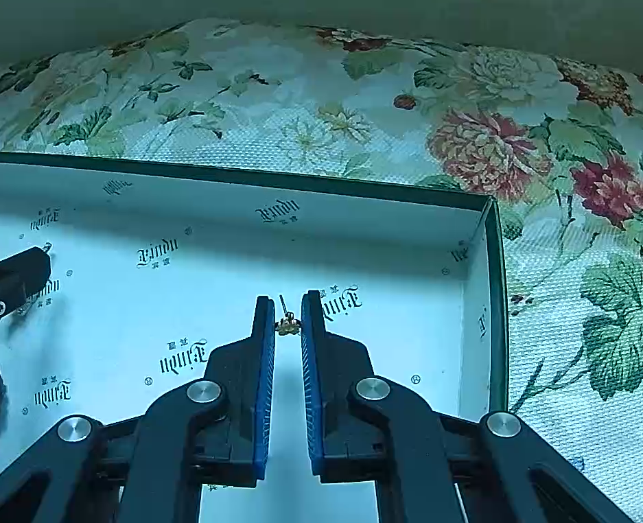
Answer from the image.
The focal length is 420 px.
The distance from the camera to the tiny gold earring stud at pixel column 287, row 324 is 15.4 cm.
From the camera's viewpoint, the closer of the spot at pixel column 159, row 127 and the spot at pixel column 48, row 375 is the spot at pixel column 48, row 375.
The distance between the camera and the spot at pixel column 186, row 77 comes out to 23.5 cm.
